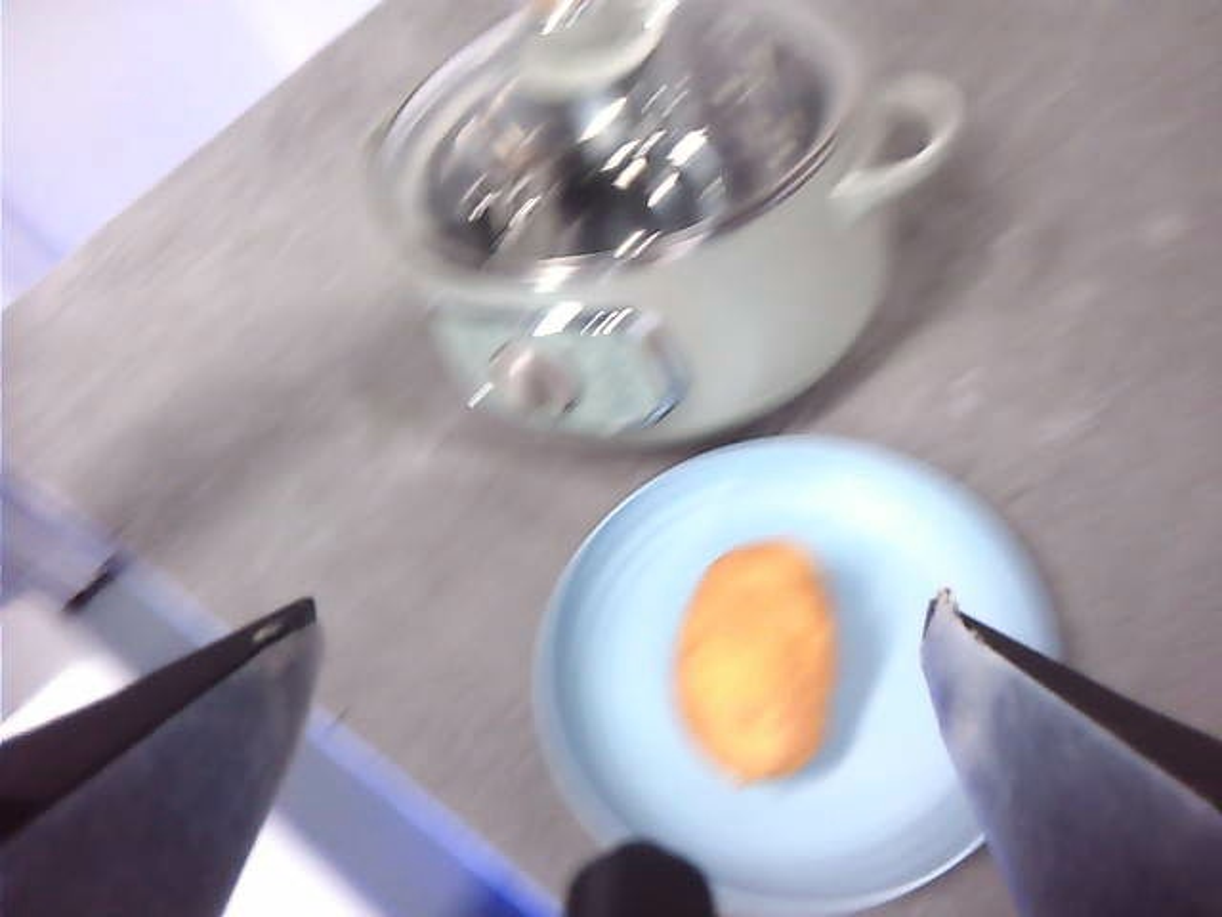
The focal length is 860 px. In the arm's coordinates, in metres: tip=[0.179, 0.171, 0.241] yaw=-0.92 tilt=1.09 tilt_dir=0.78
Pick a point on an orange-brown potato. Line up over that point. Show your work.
Orange-brown potato: pixel (758, 656)
Spot straight below the gripper: below the picture
Error right in the picture ~ 0.011 m
Error up in the picture ~ 0.079 m
Picture right, in the arm's axes = (cos(yaw), sin(yaw)) = (cos(-0.92), sin(-0.92)) = (0.606, -0.796)
Picture up, in the arm's axes = (-sin(yaw), cos(yaw)) = (0.796, 0.606)
Move = error right * picture right + error up * picture up = 0.011 * (0.606, -0.796) + 0.079 * (0.796, 0.606) = (0.070, 0.039) m
New position = tip + move = (0.179, 0.171) + (0.070, 0.039) = (0.249, 0.210) m
Distance to move = sqrt(0.070**2 + 0.039**2) = 0.080 m
Lined up already (within 0.02 m)? 0.080 >= 0.02, so no
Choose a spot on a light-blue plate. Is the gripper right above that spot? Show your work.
Light-blue plate: pixel (631, 595)
Spot straight below the gripper: below the picture
Error right in the picture ~ -0.048 m
Error up in the picture ~ 0.141 m
Picture right, in the arm's axes = (cos(yaw), sin(yaw)) = (cos(-0.92), sin(-0.92)) = (0.606, -0.796)
Picture up, in the arm's axes = (-sin(yaw), cos(yaw)) = (0.796, 0.606)
Move = error right * picture right + error up * picture up = -0.048 * (0.606, -0.796) + 0.141 * (0.796, 0.606) = (0.083, 0.124) m
New position = tip + move = (0.179, 0.171) + (0.083, 0.124) = (0.262, 0.295) m
Distance to move = sqrt(0.083**2 + 0.124**2) = 0.149 m
Lined up (within 0.02 m)? 0.149 >= 0.02, so no
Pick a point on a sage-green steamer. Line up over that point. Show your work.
Sage-green steamer: pixel (764, 325)
Spot straight below the gripper: below the picture
Error right in the picture ~ 0.029 m
Error up in the picture ~ 0.220 m
Picture right, in the arm's axes = (cos(yaw), sin(yaw)) = (cos(-0.92), sin(-0.92)) = (0.606, -0.796)
Picture up, in the arm's axes = (-sin(yaw), cos(yaw)) = (0.796, 0.606)
Move = error right * picture right + error up * picture up = 0.029 * (0.606, -0.796) + 0.220 * (0.796, 0.606) = (0.193, 0.110) m
New position = tip + move = (0.179, 0.171) + (0.193, 0.110) = (0.372, 0.281) m
Distance to move = sqrt(0.193**2 + 0.110**2) = 0.222 m
Lined up already (within 0.02 m)? 0.222 >= 0.02, so no
